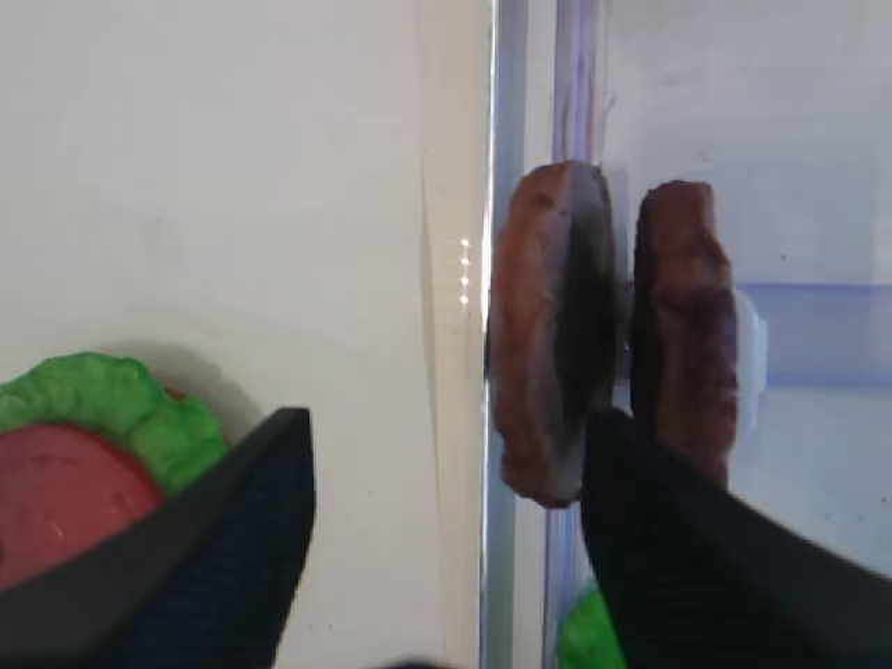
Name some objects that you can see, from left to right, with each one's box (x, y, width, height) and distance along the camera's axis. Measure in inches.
red toy tomato slice: [0, 425, 162, 165]; 9.7 in
green toy lettuce: [0, 353, 227, 143]; 9.6 in
brown toy meat patty: [488, 162, 129, 345]; 6.1 in
clear plastic container: [545, 0, 347, 665]; 8.7 in
brown toy meat patty: [630, 181, 107, 305]; 5.5 in

